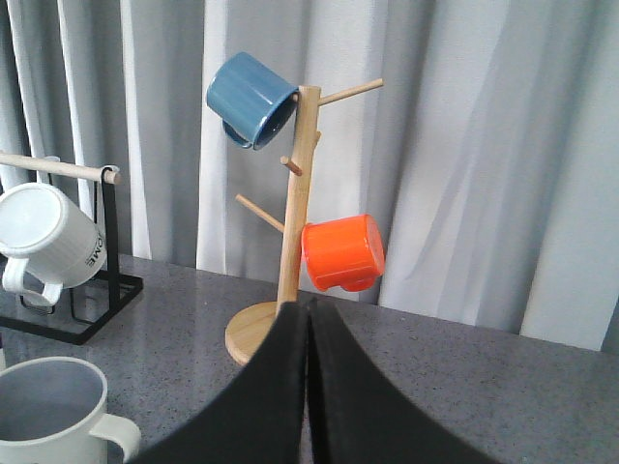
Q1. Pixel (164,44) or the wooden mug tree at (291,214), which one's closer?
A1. wooden mug tree at (291,214)

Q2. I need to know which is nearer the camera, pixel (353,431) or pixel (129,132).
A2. pixel (353,431)

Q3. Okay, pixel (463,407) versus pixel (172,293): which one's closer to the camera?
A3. pixel (463,407)

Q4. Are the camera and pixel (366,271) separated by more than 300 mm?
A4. Yep

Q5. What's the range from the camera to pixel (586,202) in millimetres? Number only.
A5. 540

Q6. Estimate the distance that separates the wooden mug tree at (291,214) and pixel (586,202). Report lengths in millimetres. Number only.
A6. 334

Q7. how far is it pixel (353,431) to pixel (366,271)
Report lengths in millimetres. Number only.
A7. 423

